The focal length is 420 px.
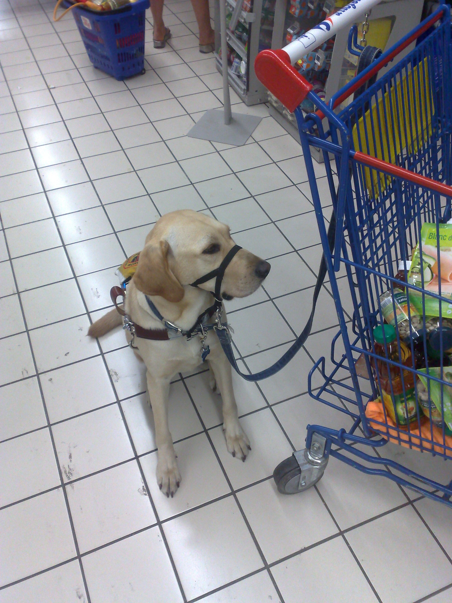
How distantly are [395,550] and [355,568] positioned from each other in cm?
14

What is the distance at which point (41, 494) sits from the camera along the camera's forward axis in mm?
1459

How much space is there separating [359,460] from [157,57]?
11.7 feet

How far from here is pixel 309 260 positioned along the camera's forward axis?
213 centimetres

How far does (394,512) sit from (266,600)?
1.60 feet

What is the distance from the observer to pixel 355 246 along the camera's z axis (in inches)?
34.9

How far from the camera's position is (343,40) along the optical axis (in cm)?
223

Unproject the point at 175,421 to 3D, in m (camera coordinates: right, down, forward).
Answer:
(-0.19, 0.46, 1.63)

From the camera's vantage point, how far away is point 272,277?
6.78 feet

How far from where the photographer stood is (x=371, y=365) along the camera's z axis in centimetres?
114

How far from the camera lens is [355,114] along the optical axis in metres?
0.90

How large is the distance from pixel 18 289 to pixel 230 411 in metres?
1.26

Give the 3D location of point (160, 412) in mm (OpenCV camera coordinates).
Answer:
(-225, 380, 1450)

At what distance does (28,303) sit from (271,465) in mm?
1352

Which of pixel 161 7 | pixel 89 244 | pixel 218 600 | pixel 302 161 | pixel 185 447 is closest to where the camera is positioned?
pixel 218 600

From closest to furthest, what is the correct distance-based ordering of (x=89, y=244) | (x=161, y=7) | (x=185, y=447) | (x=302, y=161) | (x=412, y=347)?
(x=412, y=347)
(x=185, y=447)
(x=89, y=244)
(x=302, y=161)
(x=161, y=7)

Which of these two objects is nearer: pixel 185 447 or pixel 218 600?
pixel 218 600

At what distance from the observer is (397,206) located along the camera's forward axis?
2.88 ft

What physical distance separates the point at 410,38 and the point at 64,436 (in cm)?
165

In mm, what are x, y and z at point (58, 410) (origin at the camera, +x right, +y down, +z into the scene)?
(-654, 429, 1660)

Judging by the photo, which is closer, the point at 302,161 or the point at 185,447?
the point at 185,447

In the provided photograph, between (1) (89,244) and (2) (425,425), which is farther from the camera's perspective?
(1) (89,244)

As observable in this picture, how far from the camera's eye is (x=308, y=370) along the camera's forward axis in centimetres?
175
